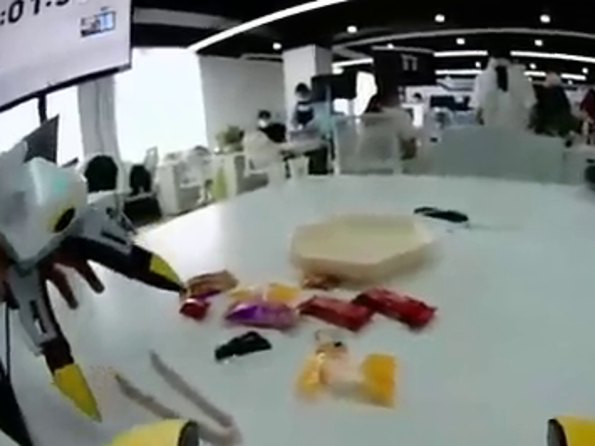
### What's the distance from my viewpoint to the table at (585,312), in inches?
10.7 inches

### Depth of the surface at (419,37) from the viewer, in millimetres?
5198 millimetres

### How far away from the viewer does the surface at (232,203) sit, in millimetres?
1050 millimetres

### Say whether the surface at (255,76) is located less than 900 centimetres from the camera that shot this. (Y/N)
Y

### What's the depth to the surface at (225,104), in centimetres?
577.5 centimetres

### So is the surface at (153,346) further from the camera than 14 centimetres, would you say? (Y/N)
Y

